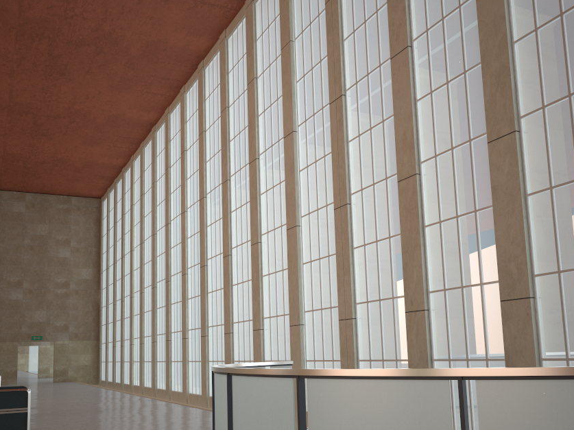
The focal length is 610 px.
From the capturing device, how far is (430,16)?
16064 millimetres

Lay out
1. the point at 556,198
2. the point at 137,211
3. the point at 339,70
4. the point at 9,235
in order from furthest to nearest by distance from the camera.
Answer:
the point at 9,235, the point at 137,211, the point at 339,70, the point at 556,198

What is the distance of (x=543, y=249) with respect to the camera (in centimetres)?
1215

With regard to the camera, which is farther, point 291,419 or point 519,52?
point 519,52

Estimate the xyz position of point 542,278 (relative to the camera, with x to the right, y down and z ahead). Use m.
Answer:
(5.11, 1.26, 12.10)

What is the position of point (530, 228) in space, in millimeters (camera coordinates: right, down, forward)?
(4982, 287, 12469)

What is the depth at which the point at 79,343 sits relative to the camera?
181 ft

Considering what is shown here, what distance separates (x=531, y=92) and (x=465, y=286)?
4.41 metres

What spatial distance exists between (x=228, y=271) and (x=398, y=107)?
43.2 feet

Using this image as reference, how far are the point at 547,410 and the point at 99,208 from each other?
2241 inches

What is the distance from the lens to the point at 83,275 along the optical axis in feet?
186

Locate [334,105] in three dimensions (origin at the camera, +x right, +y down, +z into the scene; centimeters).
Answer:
(151, -349, 1983)

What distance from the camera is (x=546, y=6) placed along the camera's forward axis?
12732 millimetres

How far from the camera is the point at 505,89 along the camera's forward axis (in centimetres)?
1329

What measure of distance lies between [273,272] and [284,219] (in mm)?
2102

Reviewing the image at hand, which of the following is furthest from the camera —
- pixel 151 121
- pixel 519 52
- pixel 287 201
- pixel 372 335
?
pixel 151 121

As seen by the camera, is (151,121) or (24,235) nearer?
(151,121)

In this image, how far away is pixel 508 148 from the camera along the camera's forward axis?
13.1 m

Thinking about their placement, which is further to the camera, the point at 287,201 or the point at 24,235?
the point at 24,235

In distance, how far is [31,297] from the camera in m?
54.2

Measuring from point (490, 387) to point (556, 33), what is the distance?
8.89 m

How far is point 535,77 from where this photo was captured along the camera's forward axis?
1279 cm

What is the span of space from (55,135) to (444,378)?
40750 mm
